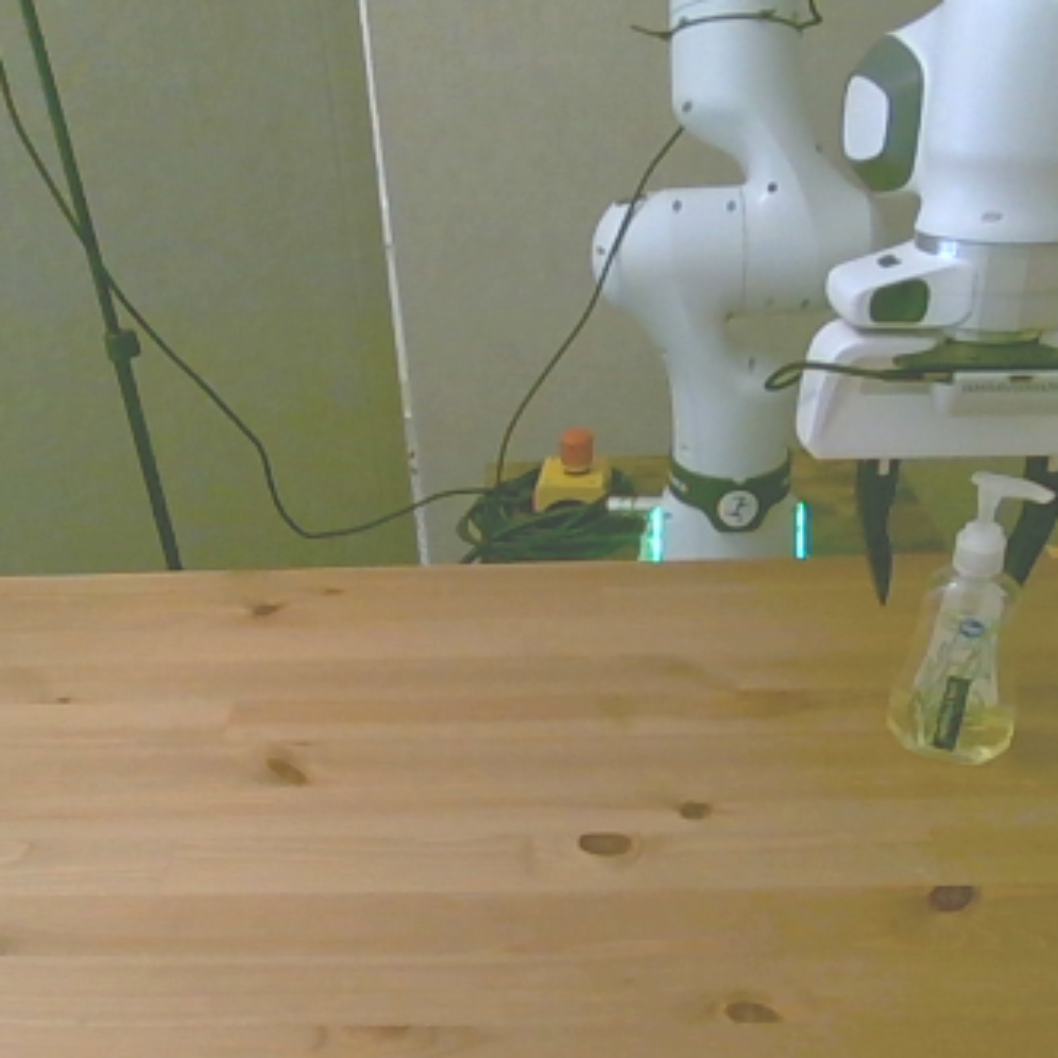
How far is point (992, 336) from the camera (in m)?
0.680
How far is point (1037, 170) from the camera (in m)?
0.629
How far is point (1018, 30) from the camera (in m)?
0.604
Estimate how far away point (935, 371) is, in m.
0.705
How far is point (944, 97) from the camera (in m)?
0.641
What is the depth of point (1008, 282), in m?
0.654
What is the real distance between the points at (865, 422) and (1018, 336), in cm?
9.1
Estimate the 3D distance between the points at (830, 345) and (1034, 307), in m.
0.105
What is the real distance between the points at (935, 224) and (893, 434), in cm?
11.5
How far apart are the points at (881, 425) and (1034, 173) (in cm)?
15.0
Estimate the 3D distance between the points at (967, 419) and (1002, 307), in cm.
7.3
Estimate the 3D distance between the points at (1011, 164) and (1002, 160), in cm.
0.5
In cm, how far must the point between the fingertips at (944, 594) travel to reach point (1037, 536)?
6.4
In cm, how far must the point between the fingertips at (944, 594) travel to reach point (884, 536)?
6.4
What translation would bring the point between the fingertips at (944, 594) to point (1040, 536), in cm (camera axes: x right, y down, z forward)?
4.8, -3.3, -3.1
